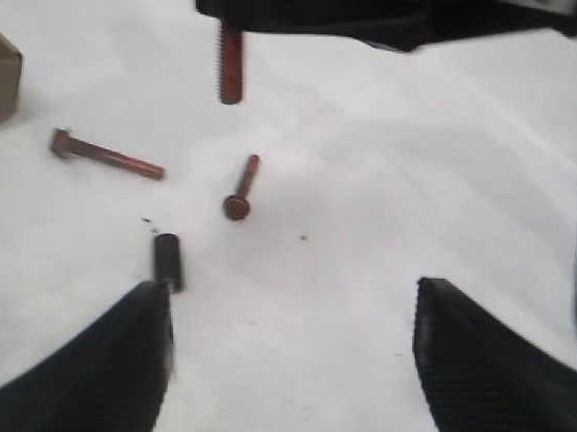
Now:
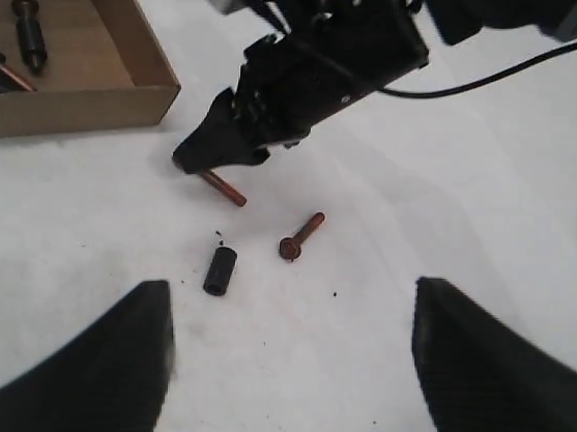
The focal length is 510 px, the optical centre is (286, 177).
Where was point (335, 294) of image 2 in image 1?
[304, 238]
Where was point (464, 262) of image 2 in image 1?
[410, 152]
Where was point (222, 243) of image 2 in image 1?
[156, 231]
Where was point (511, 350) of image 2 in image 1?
on the gripper
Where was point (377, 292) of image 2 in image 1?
[342, 216]
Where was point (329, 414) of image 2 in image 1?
[346, 367]
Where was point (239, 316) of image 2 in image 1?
[208, 305]
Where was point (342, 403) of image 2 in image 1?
[354, 349]
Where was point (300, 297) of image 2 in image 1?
[267, 255]
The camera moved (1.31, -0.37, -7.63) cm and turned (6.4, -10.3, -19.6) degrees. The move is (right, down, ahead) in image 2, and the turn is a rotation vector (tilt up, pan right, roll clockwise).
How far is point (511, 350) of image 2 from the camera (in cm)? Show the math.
In image 1: it moves with the camera, so can't triangulate
Depth by eye ≈ 8.4 cm
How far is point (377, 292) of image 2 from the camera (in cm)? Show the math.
In image 1: (342, 216)
Lens distortion: small
With the camera's turn undone = (342, 216) rotated by (-6.4, 10.3, 19.6) degrees = (410, 309)
Parallax in x = 410 - 377 = 33 px
Pixels from centre = 410 - 286 = 124 px
Depth = (focal length · move right - pixels from centre · move ahead) / parallax = (510 · 1.31 - 124 · (-7.63)) / 33 = (668.1 - (-946.12)) / 33 = 1614.22 / 33 = 48.9 cm
